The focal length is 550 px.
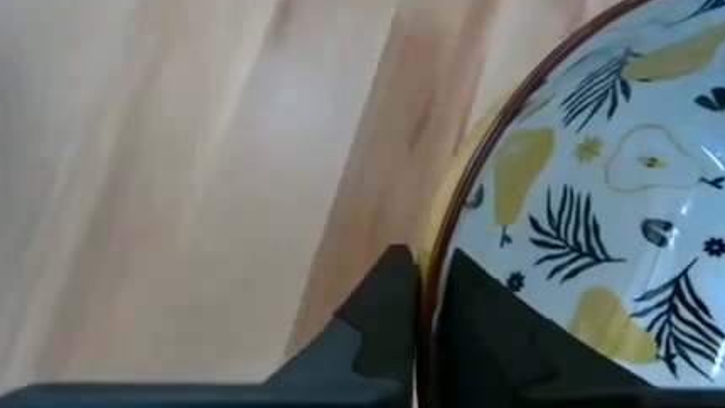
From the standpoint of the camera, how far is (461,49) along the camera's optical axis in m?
0.212

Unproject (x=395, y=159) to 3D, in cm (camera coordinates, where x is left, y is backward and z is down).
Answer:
(-1.2, -19.9, -1.6)

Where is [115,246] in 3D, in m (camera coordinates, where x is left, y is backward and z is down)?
(0.073, -0.165, 0.013)

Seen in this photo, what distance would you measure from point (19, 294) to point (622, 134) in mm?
167

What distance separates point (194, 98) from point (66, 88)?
0.036 m

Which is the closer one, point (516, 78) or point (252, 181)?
point (252, 181)

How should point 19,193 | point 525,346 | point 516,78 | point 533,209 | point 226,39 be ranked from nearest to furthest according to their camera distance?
point 525,346
point 533,209
point 19,193
point 226,39
point 516,78

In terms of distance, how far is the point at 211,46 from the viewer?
18.0 centimetres

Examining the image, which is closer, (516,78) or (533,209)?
(533,209)

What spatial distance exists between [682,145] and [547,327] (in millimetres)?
94

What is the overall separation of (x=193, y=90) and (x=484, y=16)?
4.68 inches

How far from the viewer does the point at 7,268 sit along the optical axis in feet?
0.507

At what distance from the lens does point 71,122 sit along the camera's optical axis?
16.3 centimetres

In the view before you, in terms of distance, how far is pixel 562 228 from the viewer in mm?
134

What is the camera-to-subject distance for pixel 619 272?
0.140 meters

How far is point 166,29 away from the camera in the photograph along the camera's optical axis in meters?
0.175

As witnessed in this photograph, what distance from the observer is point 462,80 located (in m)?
0.212

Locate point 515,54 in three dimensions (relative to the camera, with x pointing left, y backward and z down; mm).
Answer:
(-63, -221, -62)

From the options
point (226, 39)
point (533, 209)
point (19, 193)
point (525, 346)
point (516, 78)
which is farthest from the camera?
point (516, 78)

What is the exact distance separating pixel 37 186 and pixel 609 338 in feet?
0.533

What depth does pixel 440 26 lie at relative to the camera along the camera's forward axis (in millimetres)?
210

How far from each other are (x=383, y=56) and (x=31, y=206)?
12.4 cm
